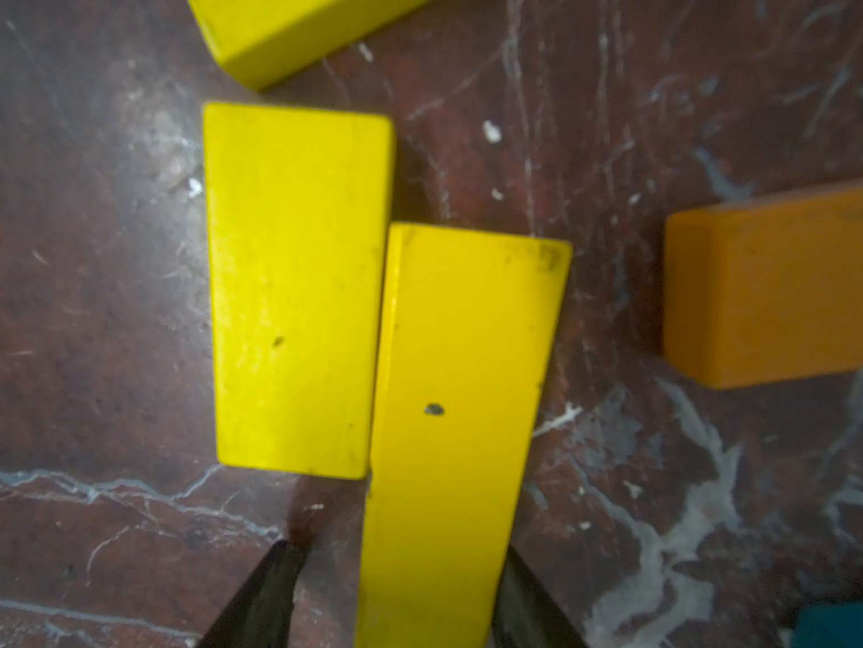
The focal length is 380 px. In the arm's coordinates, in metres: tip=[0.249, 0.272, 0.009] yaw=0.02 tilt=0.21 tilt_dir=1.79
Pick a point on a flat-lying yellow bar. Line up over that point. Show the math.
Flat-lying yellow bar: pixel (449, 410)
Going straight down, the gripper lands at: (389, 557)
Gap right in the picture ≈ 0.011 m
Gap up in the picture ≈ 0.044 m
Picture right, in the arm's axes = (cos(yaw), sin(yaw)) = (cos(0.02), sin(0.02)) = (1.000, 0.020)
Picture up, in the arm's axes = (-sin(yaw), cos(yaw)) = (-0.020, 1.000)
Move = gap right · picture right + gap up · picture up = 0.011 · (1.000, 0.020) + 0.044 · (-0.020, 1.000) = (0.010, 0.044) m
Goal = tip + move = (0.249, 0.272) + (0.010, 0.044) = (0.259, 0.316) m
Length of the move = √(0.010² + 0.044²) = 0.045 m
Lined up before moving (within 0.02 m)? 0.045 ≥ 0.02, so no
